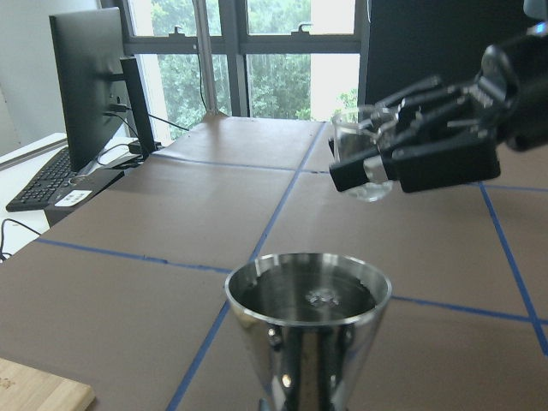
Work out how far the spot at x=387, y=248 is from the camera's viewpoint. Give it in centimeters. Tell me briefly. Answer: The distance from the camera to the spot at x=387, y=248 is 76.5 cm.
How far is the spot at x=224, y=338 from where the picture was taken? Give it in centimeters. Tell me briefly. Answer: Relative to the camera, the spot at x=224, y=338 sits at a depth of 54.8 cm.
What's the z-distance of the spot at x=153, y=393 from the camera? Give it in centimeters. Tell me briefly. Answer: The spot at x=153, y=393 has a depth from the camera of 46.7 cm.
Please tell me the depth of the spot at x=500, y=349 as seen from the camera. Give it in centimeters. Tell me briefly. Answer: The spot at x=500, y=349 has a depth from the camera of 53.2 cm.
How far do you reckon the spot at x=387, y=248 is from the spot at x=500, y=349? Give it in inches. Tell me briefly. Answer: Taking depth into account, the spot at x=387, y=248 and the spot at x=500, y=349 are 10.7 in apart.
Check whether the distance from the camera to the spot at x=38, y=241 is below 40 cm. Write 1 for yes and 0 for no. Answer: 0
